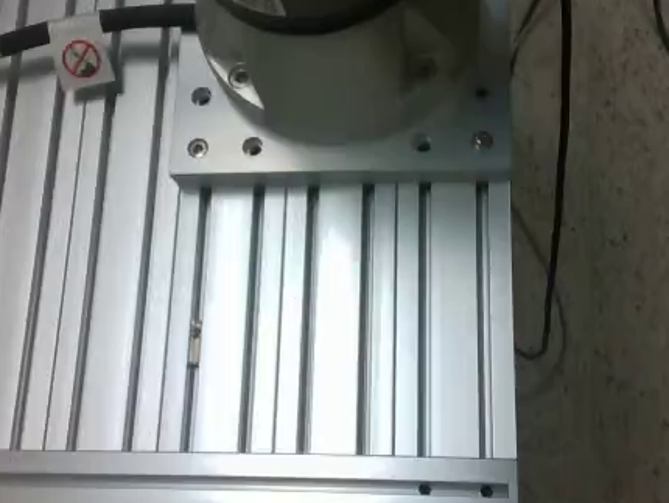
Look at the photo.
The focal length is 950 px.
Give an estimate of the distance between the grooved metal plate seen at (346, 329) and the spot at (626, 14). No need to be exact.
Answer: 103 centimetres
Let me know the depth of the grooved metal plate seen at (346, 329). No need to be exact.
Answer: 49 centimetres
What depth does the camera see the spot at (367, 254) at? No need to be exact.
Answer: 50 centimetres
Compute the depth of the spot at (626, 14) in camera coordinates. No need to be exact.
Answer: 136 centimetres
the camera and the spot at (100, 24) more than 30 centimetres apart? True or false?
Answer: True
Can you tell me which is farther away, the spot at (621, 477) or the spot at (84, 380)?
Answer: The spot at (621, 477)
